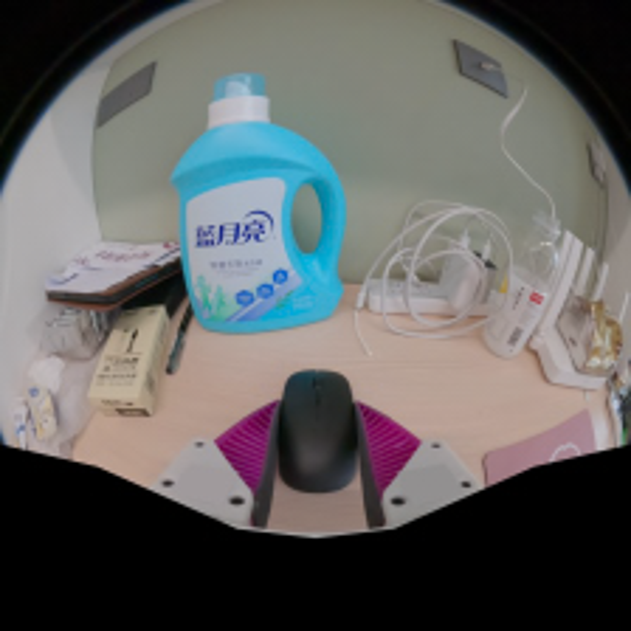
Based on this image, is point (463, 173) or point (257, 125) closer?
point (257, 125)

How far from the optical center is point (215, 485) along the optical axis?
2.67 inches

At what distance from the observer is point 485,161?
221 mm

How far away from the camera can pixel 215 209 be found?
0.618 ft

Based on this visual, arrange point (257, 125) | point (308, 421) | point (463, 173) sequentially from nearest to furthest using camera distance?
point (308, 421), point (257, 125), point (463, 173)

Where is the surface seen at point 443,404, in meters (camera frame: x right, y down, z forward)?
(0.122, 0.085, 0.201)

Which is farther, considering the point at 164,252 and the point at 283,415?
the point at 164,252

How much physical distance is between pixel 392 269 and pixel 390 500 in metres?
0.310

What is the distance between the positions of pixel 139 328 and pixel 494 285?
0.437m

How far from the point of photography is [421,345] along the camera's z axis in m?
0.266

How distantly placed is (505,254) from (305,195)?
31.9 cm

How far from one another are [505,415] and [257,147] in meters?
0.343

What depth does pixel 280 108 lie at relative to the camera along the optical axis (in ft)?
0.731

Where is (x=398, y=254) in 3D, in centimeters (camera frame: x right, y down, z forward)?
(9.0, -6.5, 25.3)

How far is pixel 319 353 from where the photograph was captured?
25.4 centimetres

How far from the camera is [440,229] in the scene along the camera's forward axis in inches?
11.50

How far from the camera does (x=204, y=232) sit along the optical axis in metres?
0.199

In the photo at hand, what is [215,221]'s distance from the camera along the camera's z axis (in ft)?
0.636

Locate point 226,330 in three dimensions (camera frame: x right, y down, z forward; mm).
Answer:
(-101, 18, 268)

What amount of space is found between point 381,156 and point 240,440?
318mm

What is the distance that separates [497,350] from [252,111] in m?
0.366

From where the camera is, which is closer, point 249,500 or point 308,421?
point 249,500

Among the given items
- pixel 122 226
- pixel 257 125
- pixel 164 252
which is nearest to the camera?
pixel 257 125
